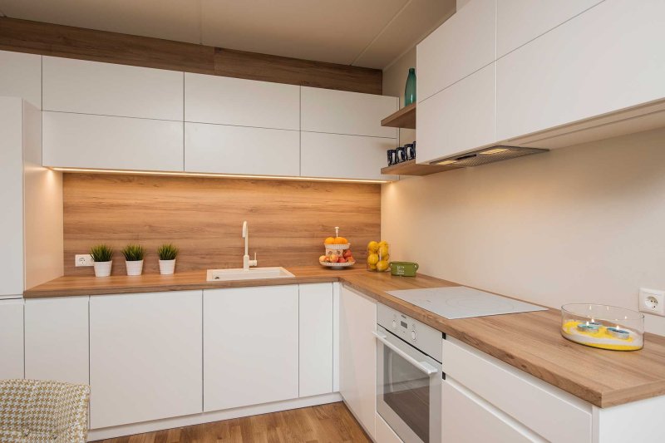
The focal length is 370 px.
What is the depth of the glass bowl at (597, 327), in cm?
114.5
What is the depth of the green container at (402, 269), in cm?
244.5
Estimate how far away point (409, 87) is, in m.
2.232
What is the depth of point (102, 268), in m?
2.400
